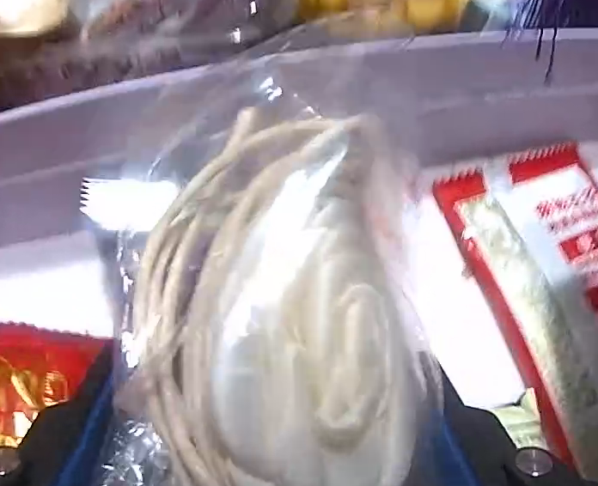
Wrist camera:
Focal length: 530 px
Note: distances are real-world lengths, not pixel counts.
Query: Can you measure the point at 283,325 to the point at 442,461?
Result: approximately 4.2 cm
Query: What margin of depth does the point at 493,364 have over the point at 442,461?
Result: approximately 5.0 cm
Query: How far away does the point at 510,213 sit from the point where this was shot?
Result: approximately 15.5 cm
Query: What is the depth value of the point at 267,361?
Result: approximately 6.9 cm
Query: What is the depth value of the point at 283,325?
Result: approximately 7.1 cm
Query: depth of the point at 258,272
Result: approximately 7.3 cm
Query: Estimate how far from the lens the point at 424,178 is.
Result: approximately 15.9 cm
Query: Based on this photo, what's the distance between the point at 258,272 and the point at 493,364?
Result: approximately 9.2 cm
